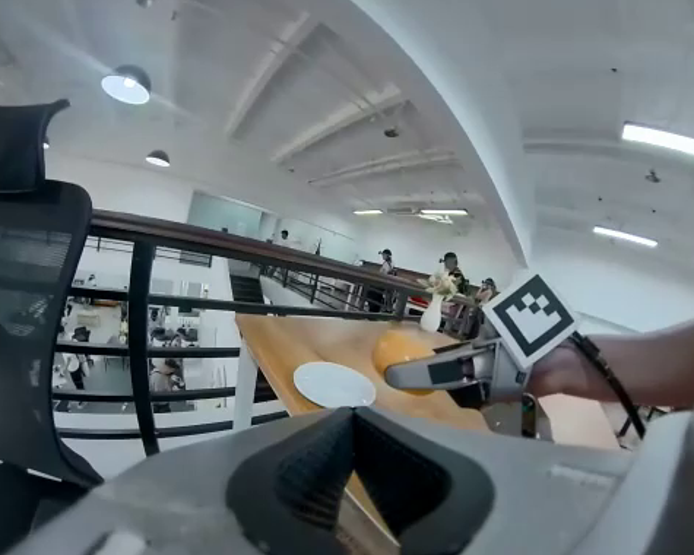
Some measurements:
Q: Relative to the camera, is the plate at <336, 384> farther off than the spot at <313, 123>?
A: No
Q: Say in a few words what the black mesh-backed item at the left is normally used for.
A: Sitting on
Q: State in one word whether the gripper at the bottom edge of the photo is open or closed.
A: Open
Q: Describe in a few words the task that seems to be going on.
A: Moving a round orange object
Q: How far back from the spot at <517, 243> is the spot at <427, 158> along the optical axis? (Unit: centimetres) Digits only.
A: 49
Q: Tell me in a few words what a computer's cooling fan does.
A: Keeps its components from overheating
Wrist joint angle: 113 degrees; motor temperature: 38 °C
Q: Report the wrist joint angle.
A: The wrist joint angle is 113 degrees.
